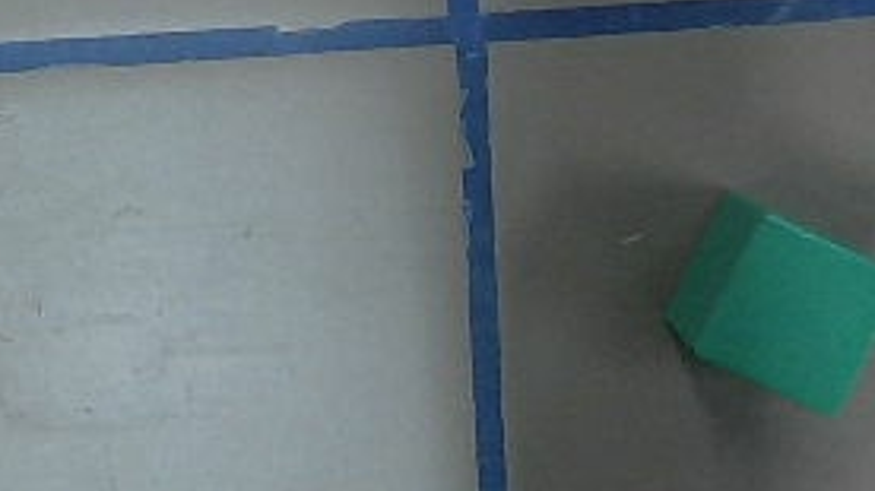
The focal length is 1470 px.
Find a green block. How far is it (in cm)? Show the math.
Pixel: (778, 305)
Endpoints: (693, 264), (873, 350)
Apparent size = √((873 - 693)² + (350 - 264)²) = 199 px
True size ≈ 6.1 cm
Distance from the camera = focal length × true size / apparent size = 1470 × 6.1 / 199 = 45.1 cm
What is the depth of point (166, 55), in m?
0.493
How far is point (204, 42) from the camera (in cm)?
49.2
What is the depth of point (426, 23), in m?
0.489
